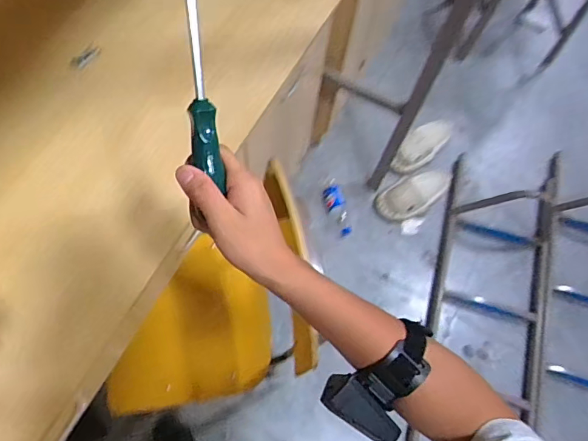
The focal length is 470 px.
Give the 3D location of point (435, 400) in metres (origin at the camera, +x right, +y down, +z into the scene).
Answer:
(0.122, 0.155, 0.410)

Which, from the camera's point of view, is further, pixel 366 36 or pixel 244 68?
pixel 366 36

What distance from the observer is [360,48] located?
4.826ft

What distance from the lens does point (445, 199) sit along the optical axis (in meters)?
1.57

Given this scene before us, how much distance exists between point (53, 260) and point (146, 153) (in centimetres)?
22.6

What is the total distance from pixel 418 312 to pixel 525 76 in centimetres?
117.8

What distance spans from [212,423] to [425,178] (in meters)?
1.02

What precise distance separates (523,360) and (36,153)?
4.495ft

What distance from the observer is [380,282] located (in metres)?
1.48

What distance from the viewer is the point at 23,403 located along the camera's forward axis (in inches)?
25.10

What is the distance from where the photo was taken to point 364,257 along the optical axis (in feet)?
4.93

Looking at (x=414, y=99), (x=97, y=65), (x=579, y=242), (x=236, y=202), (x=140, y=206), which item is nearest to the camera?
(x=236, y=202)

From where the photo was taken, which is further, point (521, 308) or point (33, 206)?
point (521, 308)

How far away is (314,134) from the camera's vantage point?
152.0 cm

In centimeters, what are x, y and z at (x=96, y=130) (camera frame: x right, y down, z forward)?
(-34.8, -15.9, 82.5)

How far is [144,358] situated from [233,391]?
0.20 m

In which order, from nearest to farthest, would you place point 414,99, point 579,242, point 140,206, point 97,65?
point 140,206 < point 97,65 < point 414,99 < point 579,242

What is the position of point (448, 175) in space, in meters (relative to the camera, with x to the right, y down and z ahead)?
(0.521, -0.153, 1.602)

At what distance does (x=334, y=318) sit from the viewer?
40.6 cm

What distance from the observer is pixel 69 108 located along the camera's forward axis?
850 millimetres

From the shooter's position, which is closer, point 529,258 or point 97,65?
point 97,65

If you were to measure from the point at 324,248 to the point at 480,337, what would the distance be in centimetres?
54.5

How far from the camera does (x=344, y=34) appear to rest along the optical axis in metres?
1.17
